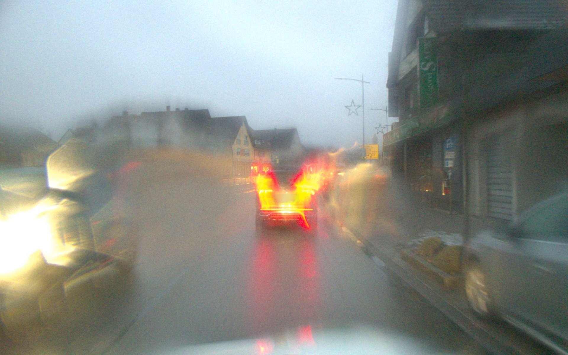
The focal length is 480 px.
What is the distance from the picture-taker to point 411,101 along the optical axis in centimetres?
791

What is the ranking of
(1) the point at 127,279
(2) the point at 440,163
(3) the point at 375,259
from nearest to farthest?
1. (1) the point at 127,279
2. (3) the point at 375,259
3. (2) the point at 440,163

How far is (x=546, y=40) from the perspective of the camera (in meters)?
7.04

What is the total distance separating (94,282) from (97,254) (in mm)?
369

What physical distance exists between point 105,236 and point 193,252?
328 cm

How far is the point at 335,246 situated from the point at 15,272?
666 centimetres

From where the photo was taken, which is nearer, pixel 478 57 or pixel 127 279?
pixel 127 279

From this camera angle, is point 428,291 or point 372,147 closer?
point 428,291

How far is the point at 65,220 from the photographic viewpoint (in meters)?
5.27

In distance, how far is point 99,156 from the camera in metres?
69.7

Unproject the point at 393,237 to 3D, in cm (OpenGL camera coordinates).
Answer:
(251, -144, -1141)

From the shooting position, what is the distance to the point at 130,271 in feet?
24.3

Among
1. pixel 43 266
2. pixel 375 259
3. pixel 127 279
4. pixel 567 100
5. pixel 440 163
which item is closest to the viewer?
pixel 43 266

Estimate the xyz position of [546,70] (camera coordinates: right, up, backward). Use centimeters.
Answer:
(420, 162, -778)

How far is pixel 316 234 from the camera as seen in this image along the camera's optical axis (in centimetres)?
1281

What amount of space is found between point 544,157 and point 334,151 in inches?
1506

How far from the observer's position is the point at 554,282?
360 cm

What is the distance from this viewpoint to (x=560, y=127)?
11.9m

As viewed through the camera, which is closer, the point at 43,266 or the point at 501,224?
the point at 501,224

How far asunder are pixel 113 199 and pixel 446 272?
4.68 meters

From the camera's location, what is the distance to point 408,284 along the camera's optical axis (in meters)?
6.87

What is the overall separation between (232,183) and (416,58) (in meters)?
31.6

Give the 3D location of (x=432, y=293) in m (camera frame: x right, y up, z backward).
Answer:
(1.88, -1.48, -6.22)
